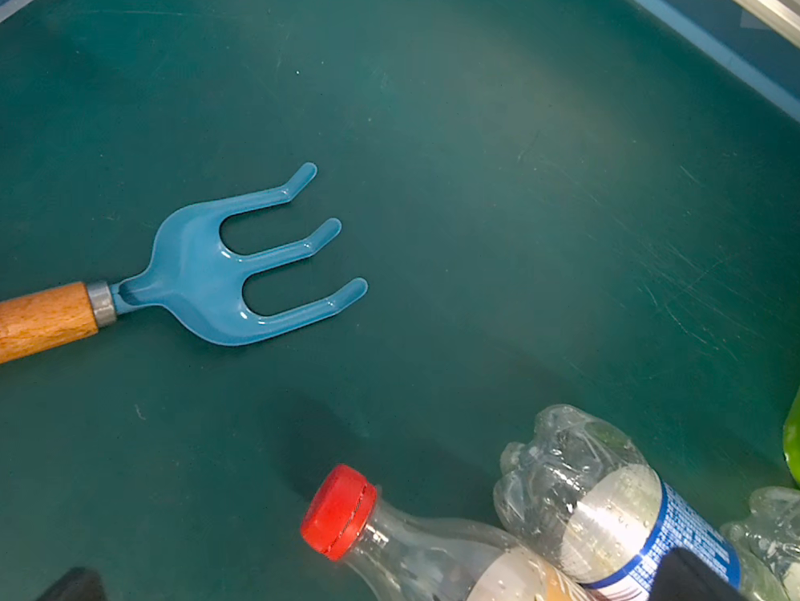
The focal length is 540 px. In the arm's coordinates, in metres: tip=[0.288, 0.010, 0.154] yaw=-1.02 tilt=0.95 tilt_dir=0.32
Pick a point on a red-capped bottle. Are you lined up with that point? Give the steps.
Red-capped bottle: pixel (485, 586)
Going straight down, the gripper lands at: (255, 568)
Error right in the picture: about 0.074 m
Error up in the picture: about -0.006 m
Picture right, in the arm's axes = (cos(yaw), sin(yaw)) = (cos(-1.02), sin(-1.02)) = (0.523, -0.852)
Picture up, in the arm's axes = (-sin(yaw), cos(yaw)) = (0.852, 0.523)
Move = error right * picture right + error up * picture up = 0.074 * (0.523, -0.852) + (-0.006) * (0.852, 0.523) = (0.034, -0.066) m
New position = tip + move = (0.288, 0.010) + (0.034, -0.066) = (0.322, -0.056) m
Length of the move = sqrt(0.034^2 + (-0.066)^2) = 0.074 m
Lined up (within 0.02 m)? 0.074 >= 0.02, so no
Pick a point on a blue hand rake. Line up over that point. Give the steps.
Blue hand rake: pixel (194, 279)
Going straight down, the gripper lands at: (255, 568)
Error right in the picture: about -0.037 m
Error up in the picture: about 0.110 m
Picture right, in the arm's axes = (cos(yaw), sin(yaw)) = (cos(-1.02), sin(-1.02)) = (0.523, -0.852)
Picture up, in the arm's axes = (-sin(yaw), cos(yaw)) = (0.852, 0.523)
Move = error right * picture right + error up * picture up = -0.037 * (0.523, -0.852) + 0.110 * (0.852, 0.523) = (0.074, 0.089) m
New position = tip + move = (0.288, 0.010) + (0.074, 0.089) = (0.362, 0.099) m
Length of the move = sqrt(0.074^2 + 0.089^2) = 0.116 m
Lined up to begin with (within 0.02 m)? 0.116 >= 0.02, so no
